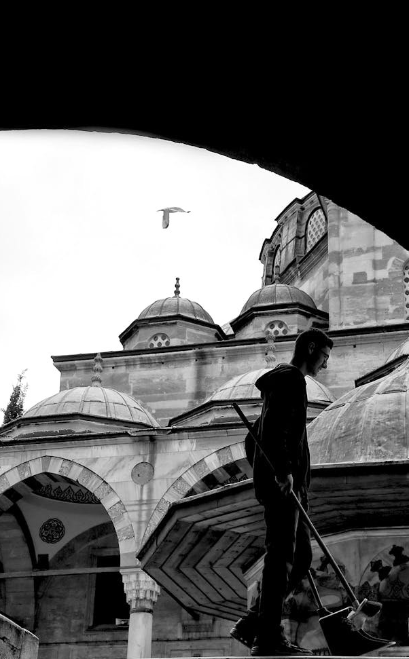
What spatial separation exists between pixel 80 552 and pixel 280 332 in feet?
25.1

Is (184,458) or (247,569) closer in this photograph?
(247,569)

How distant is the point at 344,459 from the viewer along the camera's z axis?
7.54 m

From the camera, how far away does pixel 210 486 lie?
1882 centimetres

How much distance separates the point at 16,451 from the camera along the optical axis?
19.6 metres

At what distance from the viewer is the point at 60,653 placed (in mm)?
19833

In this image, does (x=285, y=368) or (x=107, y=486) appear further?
(x=107, y=486)

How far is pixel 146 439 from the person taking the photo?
19.0m

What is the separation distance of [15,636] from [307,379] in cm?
1584

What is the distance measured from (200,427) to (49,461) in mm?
3034

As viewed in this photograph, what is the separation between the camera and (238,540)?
8.28m

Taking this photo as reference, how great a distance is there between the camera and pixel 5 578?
21.0 m

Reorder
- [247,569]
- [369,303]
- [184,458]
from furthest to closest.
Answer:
[369,303] → [184,458] → [247,569]

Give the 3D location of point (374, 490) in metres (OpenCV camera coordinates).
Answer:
(1.20, 1.14, 6.98)

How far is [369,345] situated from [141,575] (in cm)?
824

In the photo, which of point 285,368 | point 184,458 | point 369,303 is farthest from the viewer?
point 369,303

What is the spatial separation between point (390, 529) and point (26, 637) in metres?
3.13

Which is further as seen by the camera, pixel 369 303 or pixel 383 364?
pixel 369 303

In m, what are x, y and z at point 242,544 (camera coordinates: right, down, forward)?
(0.32, 1.82, 8.33)

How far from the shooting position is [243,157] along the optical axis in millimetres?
2235

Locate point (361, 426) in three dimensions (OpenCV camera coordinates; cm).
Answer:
(125, 77, 784)

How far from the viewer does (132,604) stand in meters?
17.7

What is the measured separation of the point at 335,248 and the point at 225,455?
8.54 metres
